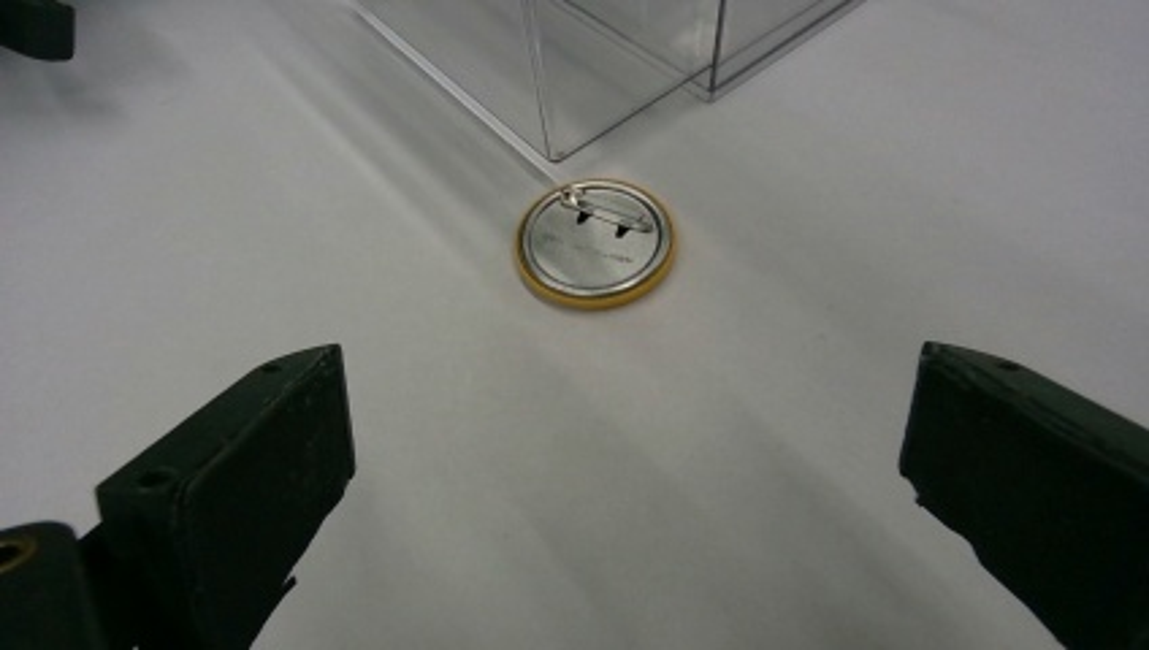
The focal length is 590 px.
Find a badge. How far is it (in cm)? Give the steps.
Pixel: (592, 245)
Edge pixels: (516, 245), (673, 245)
Apparent span = 673 − 516 = 157 px
Real span ≈ 4.3 cm
Depth = focal length × real span ÷ apparent span = 590 × 4.3 ÷ 157 = 16.2 cm
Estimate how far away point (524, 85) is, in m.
0.206
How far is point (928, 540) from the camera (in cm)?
11.8
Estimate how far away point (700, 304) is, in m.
0.152
